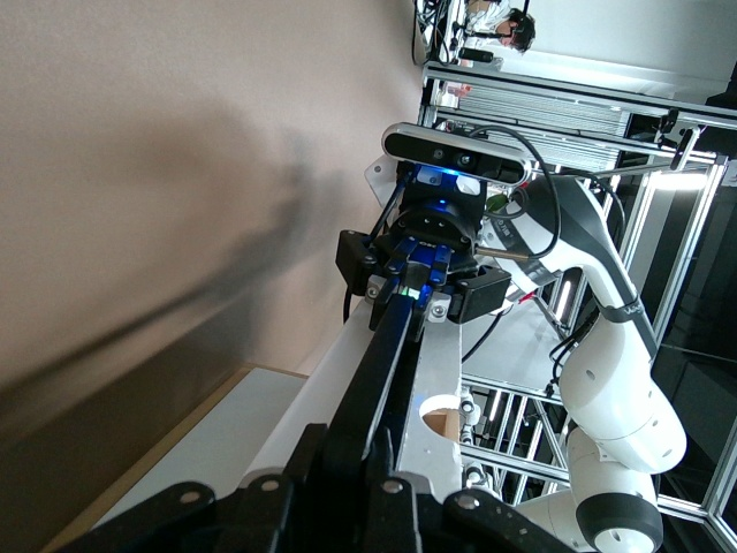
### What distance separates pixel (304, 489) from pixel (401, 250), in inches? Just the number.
8.8

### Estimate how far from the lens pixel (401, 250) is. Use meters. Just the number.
0.331

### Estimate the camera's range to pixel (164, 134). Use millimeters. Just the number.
248

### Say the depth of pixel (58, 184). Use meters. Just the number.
0.188

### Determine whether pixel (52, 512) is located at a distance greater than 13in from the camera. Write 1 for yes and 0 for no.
0

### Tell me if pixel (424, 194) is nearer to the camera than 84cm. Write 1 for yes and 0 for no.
1

